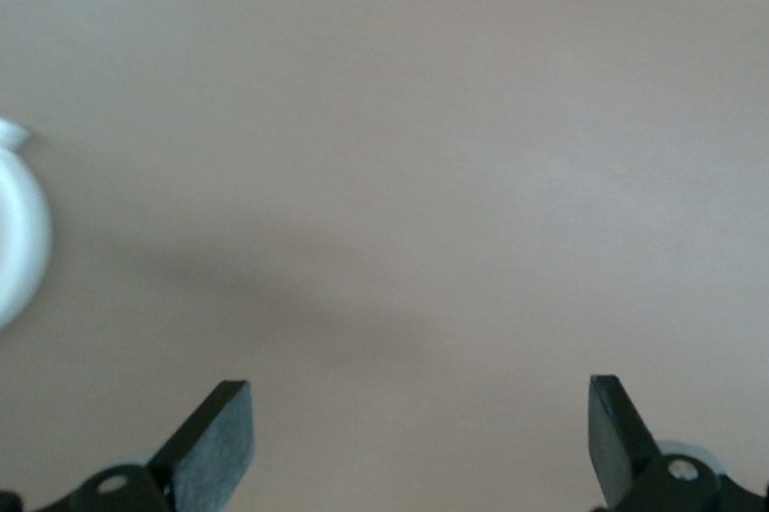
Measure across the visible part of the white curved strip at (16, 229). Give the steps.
Physical size ≈ 12.9 cm
Opposite edges: (16, 126), (16, 315)
Size in the image = 315 - 126 = 189 px
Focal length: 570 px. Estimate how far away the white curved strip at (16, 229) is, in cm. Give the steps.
Depth = focal length * physical size / size in the image = 570 * 12.9 / 189 = 38.9 cm
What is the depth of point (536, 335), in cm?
42.4
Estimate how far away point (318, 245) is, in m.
0.407
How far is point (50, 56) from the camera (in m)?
0.389
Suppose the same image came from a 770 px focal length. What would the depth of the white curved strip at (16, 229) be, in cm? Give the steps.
Depth = focal length * physical size / size in the image = 770 * 12.9 / 189 = 52.6 cm
